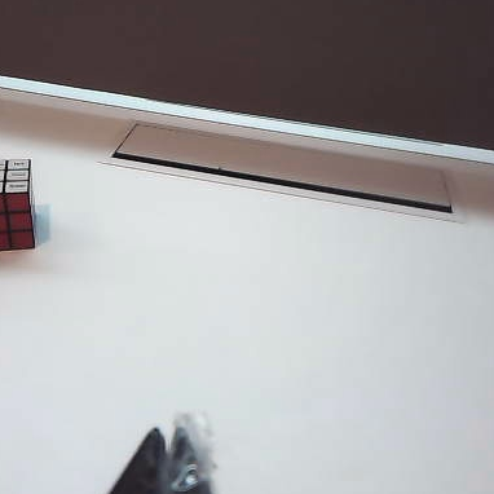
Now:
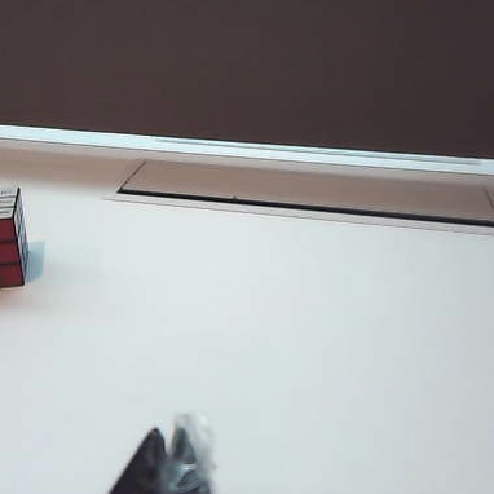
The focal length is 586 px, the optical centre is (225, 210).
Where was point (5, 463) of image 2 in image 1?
[34, 408]
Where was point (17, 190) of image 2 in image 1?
[28, 162]
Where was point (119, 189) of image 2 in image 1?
[114, 152]
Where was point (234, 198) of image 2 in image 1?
[220, 169]
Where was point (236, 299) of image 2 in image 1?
[220, 271]
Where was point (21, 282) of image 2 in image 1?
[32, 246]
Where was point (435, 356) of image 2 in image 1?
[381, 331]
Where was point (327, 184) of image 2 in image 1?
[305, 159]
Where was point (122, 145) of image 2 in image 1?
[115, 103]
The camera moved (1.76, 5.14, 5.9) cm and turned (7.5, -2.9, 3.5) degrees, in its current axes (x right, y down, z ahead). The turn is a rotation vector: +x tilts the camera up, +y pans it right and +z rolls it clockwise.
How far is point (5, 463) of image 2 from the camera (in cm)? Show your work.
Match in image 1: (34, 408)
Lens distortion: small
Without the rotation = (34, 408) rotated by (-7.5, 2.9, -3.5) degrees = (72, 505)
Shift in x = 72 − 5 = 67 px
Pixels from centre = 72 − 225 = -153 px
Depth = (focal length × move right − pixels from centre × move ahead) / shift = (586 × 1.76 − (-153) × 5.9) / 67 = (1031.36 − (-902.7)) / 67 = 1934.06 / 67 = 28.9 cm
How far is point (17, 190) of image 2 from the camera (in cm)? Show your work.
Match in image 1: (28, 162)
Lens distortion: small
Without the rotation = (28, 162) rotated by (-7.5, 2.9, -3.5) degrees = (60, 250)
Shift in y = 250 − 190 = 60 px
Pixels from centre = 250 − 210 = 40 px
Depth = (focal length × move down − pixels from centre × move ahead) / shift = (586 × 5.14 − 40 × 5.9) / 60 = (3012.04 − 236) / 60 = 2776.04 / 60 = 46.3 cm
